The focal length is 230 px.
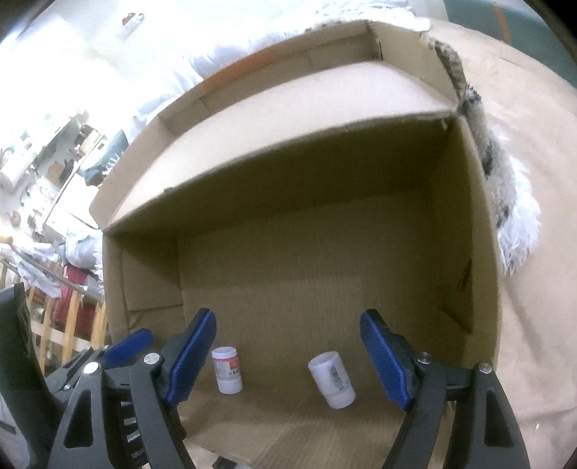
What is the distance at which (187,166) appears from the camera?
0.134m

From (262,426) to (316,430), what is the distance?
4.4 cm

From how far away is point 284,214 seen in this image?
0.655ft

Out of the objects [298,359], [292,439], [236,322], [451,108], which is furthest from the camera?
[236,322]

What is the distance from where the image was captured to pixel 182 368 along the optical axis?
6.7cm

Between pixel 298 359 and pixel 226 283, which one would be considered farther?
pixel 226 283

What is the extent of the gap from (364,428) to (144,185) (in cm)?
26.5

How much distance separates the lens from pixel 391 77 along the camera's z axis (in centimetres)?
11.0

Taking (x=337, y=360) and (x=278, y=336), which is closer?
(x=337, y=360)

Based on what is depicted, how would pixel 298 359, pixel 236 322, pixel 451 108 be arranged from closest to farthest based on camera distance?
pixel 451 108 → pixel 298 359 → pixel 236 322

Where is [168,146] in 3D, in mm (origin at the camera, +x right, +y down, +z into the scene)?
(-156, -118, 253)

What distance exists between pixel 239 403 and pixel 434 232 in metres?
0.222

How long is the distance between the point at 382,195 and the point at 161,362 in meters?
0.176

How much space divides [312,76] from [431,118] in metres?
0.149

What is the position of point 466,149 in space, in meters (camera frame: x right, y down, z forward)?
(0.068, -0.035, 0.064)

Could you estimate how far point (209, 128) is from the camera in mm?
186

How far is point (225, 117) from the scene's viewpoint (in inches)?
7.35

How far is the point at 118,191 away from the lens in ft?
0.635

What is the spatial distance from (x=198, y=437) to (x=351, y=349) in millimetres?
146

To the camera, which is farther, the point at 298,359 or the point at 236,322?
the point at 236,322

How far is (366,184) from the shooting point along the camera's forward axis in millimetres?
142

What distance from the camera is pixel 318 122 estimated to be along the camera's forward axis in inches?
3.75

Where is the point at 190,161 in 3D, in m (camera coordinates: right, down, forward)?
(-0.067, -0.051, 0.141)
